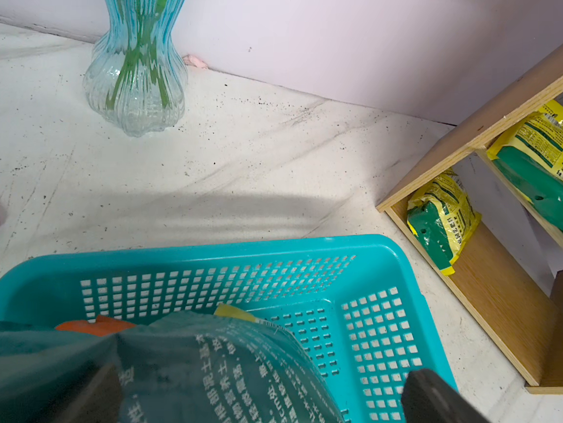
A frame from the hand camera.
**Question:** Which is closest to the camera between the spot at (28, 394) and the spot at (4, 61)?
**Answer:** the spot at (28, 394)

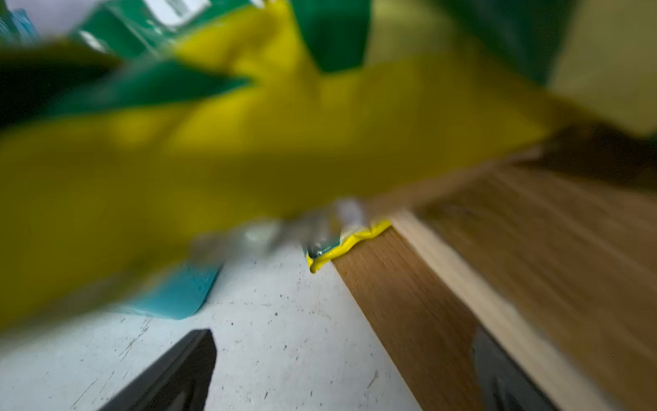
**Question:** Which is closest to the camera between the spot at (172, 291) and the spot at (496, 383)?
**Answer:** the spot at (496, 383)

